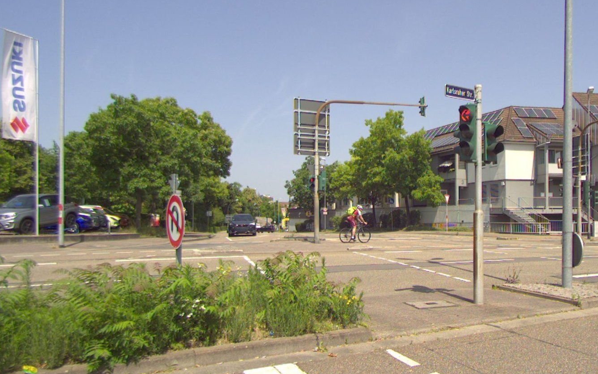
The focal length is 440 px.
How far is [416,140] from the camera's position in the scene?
40.0m

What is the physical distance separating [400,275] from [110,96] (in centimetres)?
2087

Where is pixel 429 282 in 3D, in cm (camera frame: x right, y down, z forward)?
(273, 191, 890)

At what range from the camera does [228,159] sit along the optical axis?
214 ft

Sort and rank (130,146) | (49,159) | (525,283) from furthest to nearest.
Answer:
(49,159) > (130,146) > (525,283)

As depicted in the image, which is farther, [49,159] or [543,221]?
[49,159]

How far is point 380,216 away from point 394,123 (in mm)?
10932

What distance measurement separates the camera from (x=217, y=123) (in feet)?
220

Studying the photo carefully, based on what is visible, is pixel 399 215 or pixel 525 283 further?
pixel 399 215

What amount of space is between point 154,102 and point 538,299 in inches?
974

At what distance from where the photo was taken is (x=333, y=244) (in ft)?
57.3

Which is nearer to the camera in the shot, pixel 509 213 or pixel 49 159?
pixel 509 213

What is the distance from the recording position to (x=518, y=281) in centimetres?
818

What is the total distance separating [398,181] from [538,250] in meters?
25.6

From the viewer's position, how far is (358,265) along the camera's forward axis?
11544 mm

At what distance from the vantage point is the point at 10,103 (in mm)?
19334

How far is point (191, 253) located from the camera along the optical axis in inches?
561

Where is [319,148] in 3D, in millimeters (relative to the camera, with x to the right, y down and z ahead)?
(981, -1643, 20002)

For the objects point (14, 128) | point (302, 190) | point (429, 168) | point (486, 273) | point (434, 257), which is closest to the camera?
point (486, 273)

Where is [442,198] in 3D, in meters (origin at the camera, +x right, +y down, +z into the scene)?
(12.88, 0.94, 38.32)

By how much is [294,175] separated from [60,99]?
49.3 metres

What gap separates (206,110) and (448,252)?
49721mm

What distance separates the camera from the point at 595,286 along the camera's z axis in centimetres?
759
